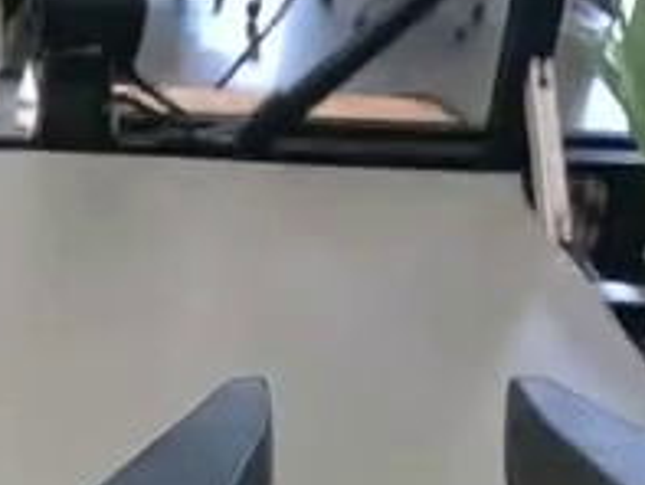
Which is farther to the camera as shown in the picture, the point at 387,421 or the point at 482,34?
the point at 482,34

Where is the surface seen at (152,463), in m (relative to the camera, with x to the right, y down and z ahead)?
(-0.013, 0.017, 0.082)

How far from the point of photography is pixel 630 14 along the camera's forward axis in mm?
447

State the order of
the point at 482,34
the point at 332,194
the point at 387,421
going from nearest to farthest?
the point at 387,421 < the point at 332,194 < the point at 482,34

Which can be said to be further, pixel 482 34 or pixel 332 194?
pixel 482 34

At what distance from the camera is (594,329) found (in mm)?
707

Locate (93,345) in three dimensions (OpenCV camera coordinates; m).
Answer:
(-0.135, 0.061, 0.621)

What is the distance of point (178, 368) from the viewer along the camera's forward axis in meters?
0.613

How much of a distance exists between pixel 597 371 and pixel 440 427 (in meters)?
0.128

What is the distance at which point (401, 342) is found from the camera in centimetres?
66.7

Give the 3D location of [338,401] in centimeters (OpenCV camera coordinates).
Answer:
(0.9, 9.1, 60.5)

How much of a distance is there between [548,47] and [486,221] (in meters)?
0.165

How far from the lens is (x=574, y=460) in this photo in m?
0.086

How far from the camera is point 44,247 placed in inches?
27.90

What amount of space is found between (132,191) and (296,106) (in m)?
0.157

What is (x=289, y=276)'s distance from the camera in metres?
0.717

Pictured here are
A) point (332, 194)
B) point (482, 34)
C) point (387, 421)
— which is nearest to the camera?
point (387, 421)

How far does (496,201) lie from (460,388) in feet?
0.866

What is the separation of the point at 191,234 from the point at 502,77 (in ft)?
1.032

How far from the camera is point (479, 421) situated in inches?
23.87

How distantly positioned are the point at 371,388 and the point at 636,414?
159mm

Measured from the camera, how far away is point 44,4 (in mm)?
775
